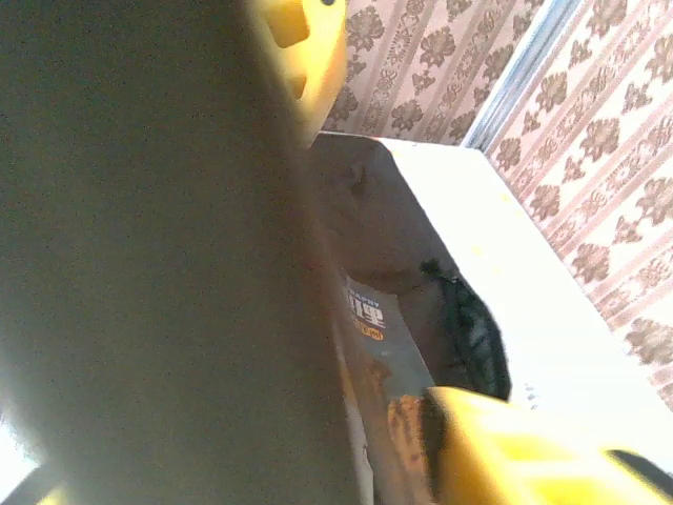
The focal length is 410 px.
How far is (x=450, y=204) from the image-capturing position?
680 millimetres

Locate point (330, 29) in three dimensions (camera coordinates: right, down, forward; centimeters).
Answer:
(-0.2, -5.8, 10.7)

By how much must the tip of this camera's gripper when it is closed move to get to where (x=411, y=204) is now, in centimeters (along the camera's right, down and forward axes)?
(8.3, -9.1, 38.9)

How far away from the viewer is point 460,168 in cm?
76.7

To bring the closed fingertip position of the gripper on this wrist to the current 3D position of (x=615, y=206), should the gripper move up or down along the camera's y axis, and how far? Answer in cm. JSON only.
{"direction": "up", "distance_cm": 10.5}

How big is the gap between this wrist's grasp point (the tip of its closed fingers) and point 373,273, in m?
0.297

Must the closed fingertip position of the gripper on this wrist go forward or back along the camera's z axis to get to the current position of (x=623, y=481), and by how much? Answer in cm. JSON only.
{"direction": "back", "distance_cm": 3.8}

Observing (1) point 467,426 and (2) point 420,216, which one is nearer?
(1) point 467,426

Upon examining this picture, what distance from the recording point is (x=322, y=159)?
1.562 feet

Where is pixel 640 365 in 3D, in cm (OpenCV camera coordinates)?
(42.4, 15.9, 57.1)

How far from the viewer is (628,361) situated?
554 millimetres

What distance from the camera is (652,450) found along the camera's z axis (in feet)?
1.538

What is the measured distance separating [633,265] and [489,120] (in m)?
0.403

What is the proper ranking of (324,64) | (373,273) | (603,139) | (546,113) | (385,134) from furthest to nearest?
(385,134) → (546,113) → (603,139) → (373,273) → (324,64)

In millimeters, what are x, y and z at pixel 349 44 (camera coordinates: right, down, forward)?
(17, -346, 681)

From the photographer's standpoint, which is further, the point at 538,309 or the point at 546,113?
the point at 546,113

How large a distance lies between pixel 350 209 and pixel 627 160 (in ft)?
1.496

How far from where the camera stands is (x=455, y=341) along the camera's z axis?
14.75 inches

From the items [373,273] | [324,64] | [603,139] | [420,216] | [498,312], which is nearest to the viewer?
[324,64]

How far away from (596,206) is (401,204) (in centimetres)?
37.8

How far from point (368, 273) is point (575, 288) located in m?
0.415

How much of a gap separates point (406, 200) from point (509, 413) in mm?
422

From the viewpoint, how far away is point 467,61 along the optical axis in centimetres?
75.2

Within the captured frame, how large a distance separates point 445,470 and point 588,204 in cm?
71.2

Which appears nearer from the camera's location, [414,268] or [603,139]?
[414,268]

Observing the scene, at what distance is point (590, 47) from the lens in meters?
0.660

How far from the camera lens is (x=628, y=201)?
598 millimetres
